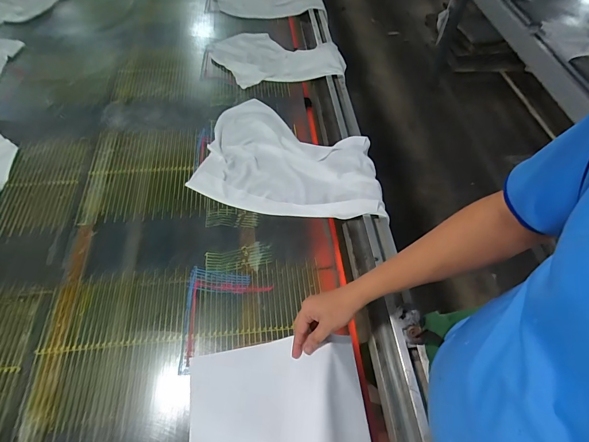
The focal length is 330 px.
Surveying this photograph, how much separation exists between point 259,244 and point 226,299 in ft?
0.44

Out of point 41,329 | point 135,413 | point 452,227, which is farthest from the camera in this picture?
point 41,329

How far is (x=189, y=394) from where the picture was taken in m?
0.54

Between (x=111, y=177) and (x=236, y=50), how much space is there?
552 millimetres

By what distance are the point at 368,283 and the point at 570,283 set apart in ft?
0.91

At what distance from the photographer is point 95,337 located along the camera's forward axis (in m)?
0.58

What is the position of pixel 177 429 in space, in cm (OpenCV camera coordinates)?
(-18.2, 32.5, 51.1)

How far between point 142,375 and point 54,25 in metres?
1.21

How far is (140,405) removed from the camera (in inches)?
20.66

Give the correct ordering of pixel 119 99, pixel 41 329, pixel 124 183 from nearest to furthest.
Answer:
1. pixel 41 329
2. pixel 124 183
3. pixel 119 99

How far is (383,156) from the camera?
1.80 m

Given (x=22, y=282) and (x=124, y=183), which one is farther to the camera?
(x=124, y=183)

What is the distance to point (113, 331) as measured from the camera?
0.58 m

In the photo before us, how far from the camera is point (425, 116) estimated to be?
1847 millimetres

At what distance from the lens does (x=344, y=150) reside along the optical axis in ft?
2.55

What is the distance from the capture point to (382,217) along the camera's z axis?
0.70 metres

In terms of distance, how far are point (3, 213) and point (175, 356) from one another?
1.652ft

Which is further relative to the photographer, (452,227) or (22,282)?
(22,282)

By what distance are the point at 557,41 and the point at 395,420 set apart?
1298mm

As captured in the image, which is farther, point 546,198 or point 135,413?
point 135,413

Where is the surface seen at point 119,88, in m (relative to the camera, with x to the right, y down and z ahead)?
(-0.490, -0.370, 0.915)

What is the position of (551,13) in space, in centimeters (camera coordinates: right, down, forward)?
(98.7, -79.5, 125.5)

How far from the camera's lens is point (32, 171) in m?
0.76
